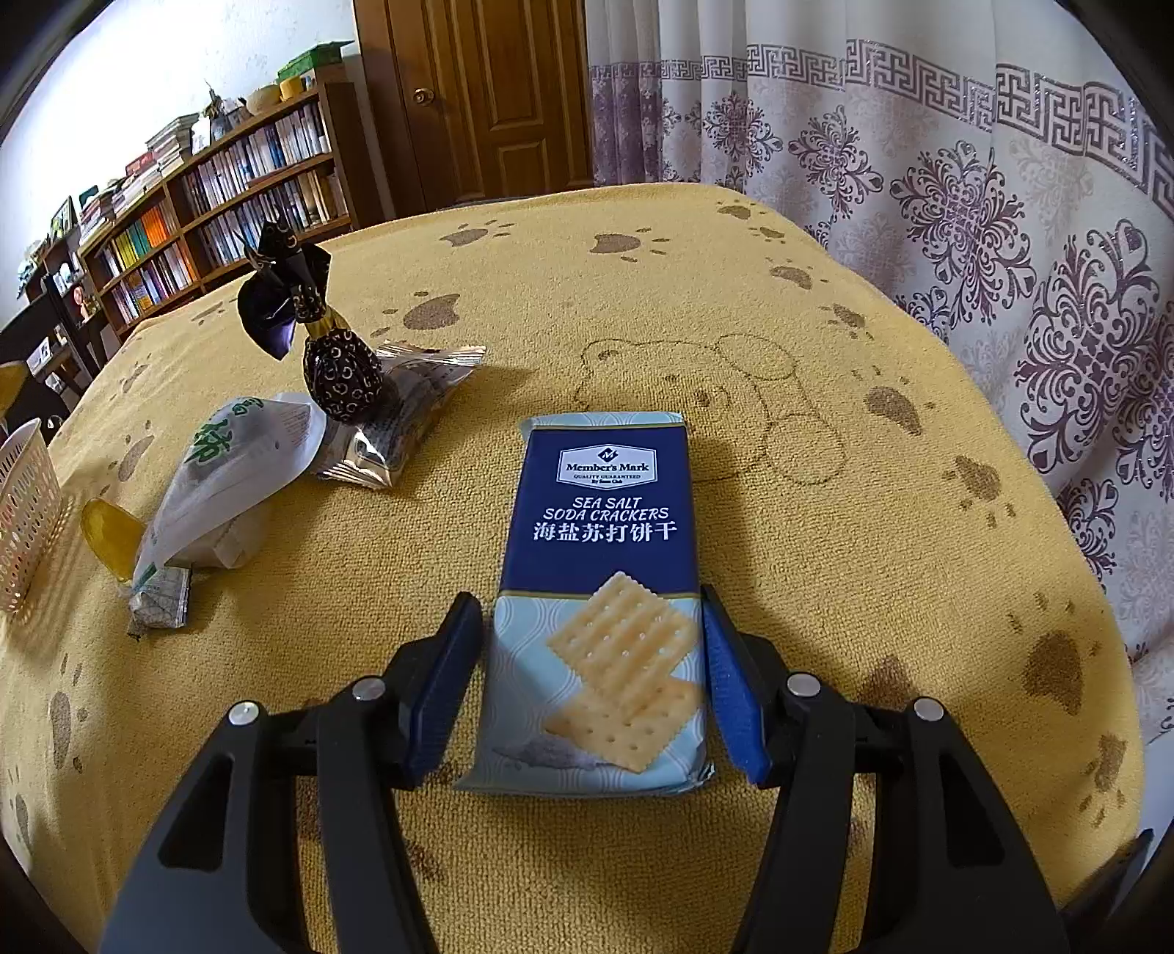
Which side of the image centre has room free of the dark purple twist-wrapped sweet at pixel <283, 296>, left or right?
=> right
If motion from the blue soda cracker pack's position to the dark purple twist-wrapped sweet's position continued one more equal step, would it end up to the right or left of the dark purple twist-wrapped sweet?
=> left
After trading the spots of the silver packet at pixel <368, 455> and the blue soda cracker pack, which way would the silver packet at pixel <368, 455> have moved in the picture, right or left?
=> right
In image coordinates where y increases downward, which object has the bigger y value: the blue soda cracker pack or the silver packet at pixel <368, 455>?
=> the blue soda cracker pack
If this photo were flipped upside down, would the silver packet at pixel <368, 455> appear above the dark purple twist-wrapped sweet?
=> yes
